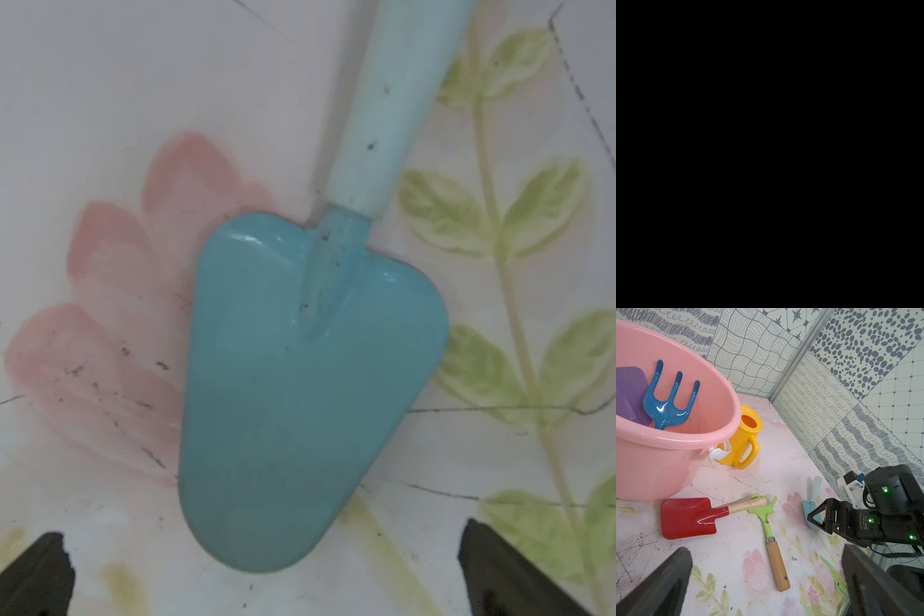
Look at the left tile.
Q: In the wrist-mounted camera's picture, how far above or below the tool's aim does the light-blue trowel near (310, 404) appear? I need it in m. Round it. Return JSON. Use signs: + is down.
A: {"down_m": -0.01}
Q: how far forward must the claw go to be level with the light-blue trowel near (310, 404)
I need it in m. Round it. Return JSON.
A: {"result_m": 0.04}
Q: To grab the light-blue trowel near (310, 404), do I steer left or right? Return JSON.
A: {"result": "right"}
